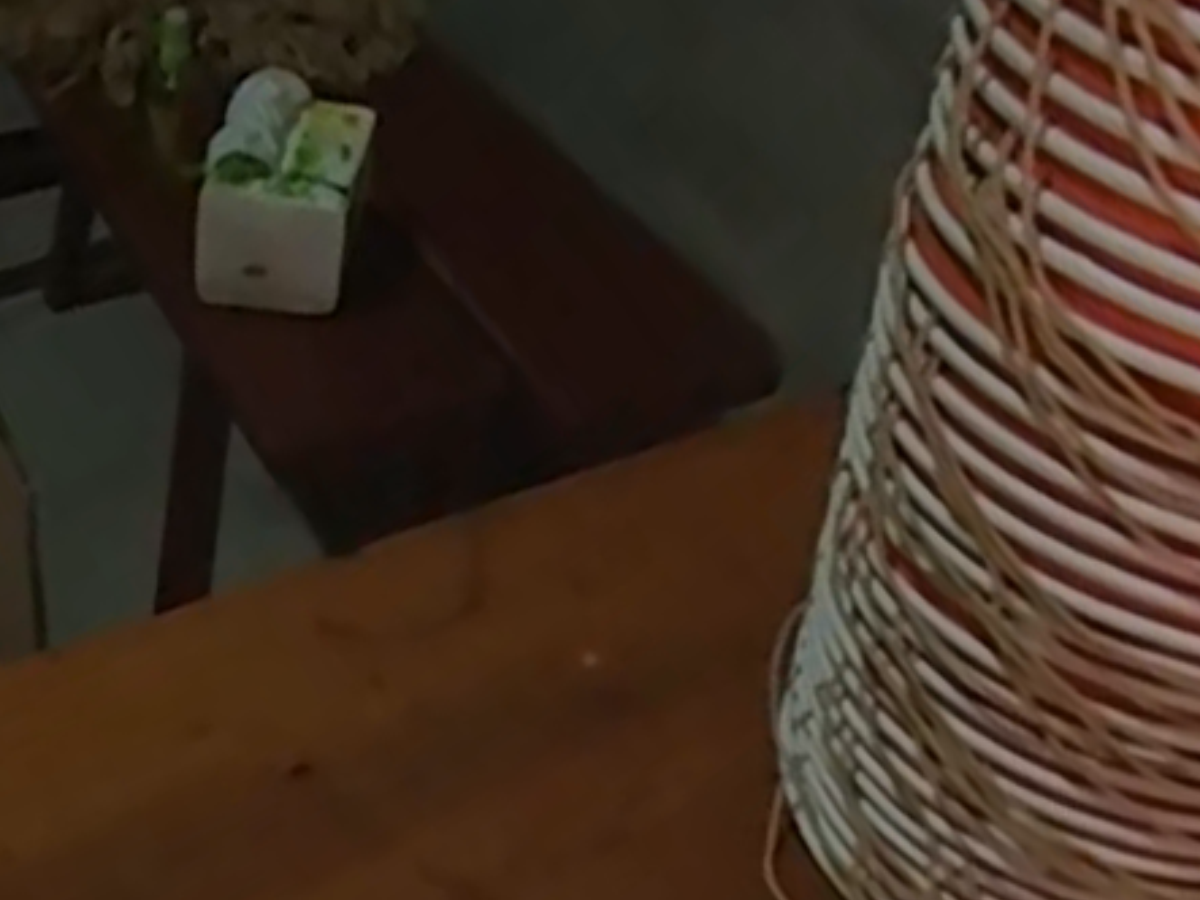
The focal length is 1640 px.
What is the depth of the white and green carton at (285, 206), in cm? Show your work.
Edge pixels: (293, 73), (244, 309)
True size ~ 15.7 cm
Apparent size = sqrt((293 - 244)**2 + (309 - 73)**2) = 241 px
Distance from the camera = focal length * true size / apparent size = 1640 * 15.7 / 241 = 106.8 cm
